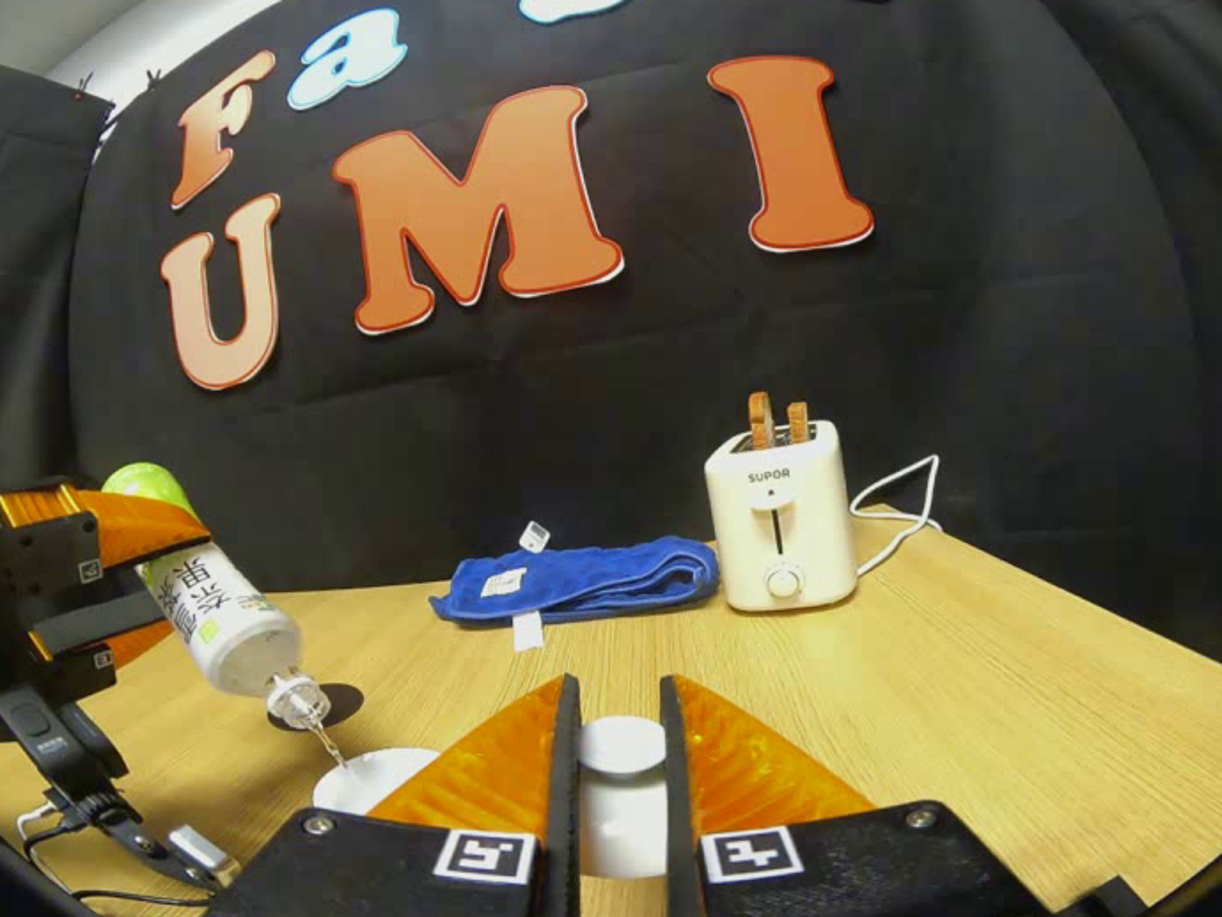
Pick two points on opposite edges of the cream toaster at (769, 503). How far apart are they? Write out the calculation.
Actual size: about 10.8 cm
Edge pixels: (711, 512), (847, 493)
Size in pixels = sqrt((847 - 711)^2 + (512 - 493)^2) = 137 px
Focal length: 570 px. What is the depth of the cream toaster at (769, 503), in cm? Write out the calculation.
Depth = focal length * actual size / size in pixels = 570 * 10.8 / 137 = 44.9 cm
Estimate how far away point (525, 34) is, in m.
0.59
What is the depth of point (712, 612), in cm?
45.8
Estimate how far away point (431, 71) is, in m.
0.62
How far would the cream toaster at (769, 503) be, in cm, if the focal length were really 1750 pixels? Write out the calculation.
Depth = focal length * actual size / size in pixels = 1750 * 10.8 / 137 = 138.0 cm
